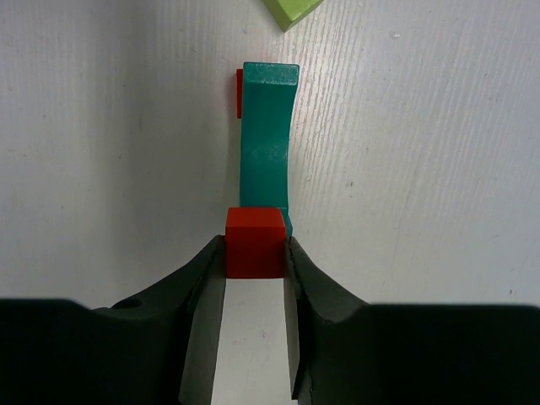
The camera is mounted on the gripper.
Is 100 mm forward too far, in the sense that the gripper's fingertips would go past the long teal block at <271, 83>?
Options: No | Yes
Yes
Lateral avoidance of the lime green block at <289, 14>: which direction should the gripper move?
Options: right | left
left
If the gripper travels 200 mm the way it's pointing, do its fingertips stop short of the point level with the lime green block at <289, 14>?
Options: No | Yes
No
